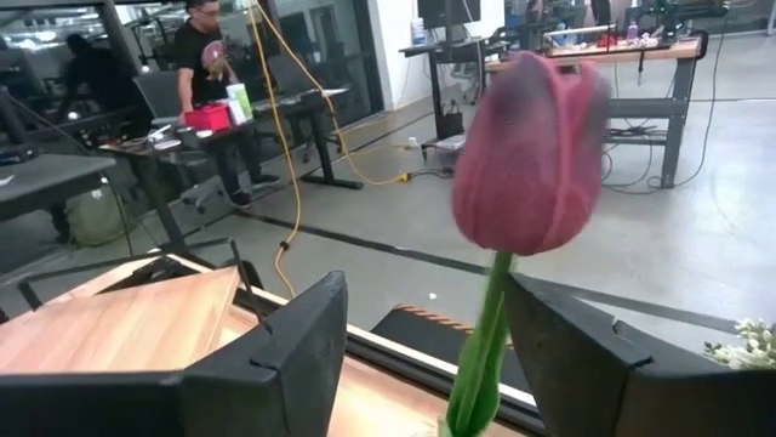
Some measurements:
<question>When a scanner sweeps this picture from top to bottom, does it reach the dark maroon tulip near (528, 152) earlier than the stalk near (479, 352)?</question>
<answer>yes</answer>
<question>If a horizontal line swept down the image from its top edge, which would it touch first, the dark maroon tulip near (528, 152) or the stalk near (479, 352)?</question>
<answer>the dark maroon tulip</answer>
